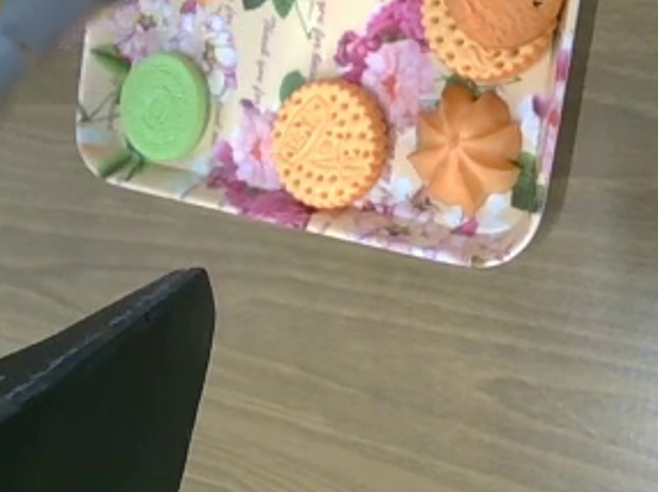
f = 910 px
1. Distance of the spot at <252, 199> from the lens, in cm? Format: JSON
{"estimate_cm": 36}
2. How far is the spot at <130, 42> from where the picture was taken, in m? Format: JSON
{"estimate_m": 0.40}
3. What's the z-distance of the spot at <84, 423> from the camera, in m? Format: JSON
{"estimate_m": 0.11}
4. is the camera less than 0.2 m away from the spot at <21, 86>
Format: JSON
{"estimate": false}
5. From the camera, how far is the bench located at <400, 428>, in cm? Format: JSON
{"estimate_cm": 34}
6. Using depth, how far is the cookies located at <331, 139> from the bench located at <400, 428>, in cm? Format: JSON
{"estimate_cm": 11}
